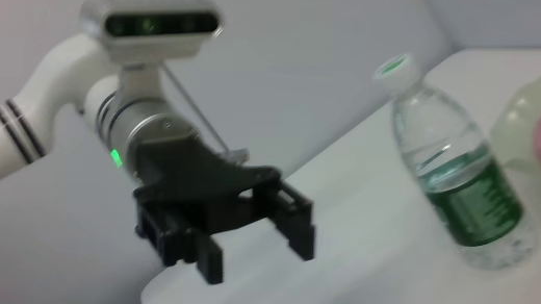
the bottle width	5.7 centimetres
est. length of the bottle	18.1 centimetres
